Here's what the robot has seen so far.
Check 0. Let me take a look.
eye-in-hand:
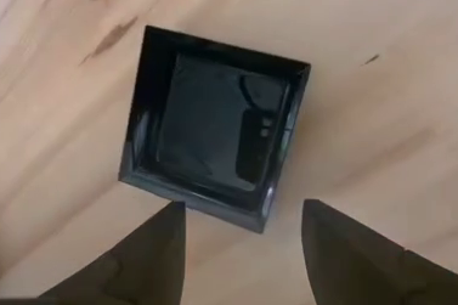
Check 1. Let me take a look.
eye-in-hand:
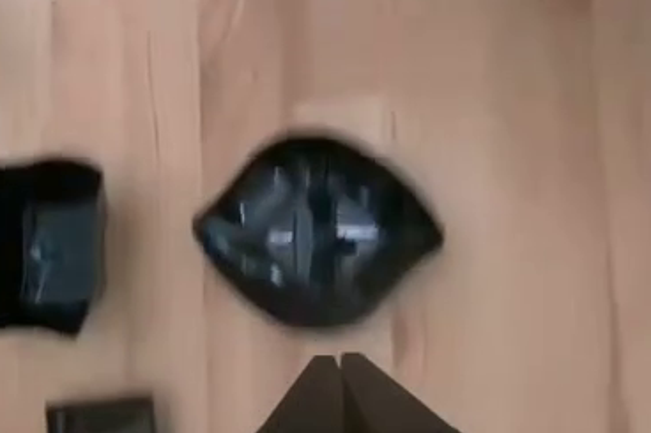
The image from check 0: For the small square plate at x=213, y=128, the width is 0.06 meters.
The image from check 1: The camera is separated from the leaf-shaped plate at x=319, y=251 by 0.24 meters.
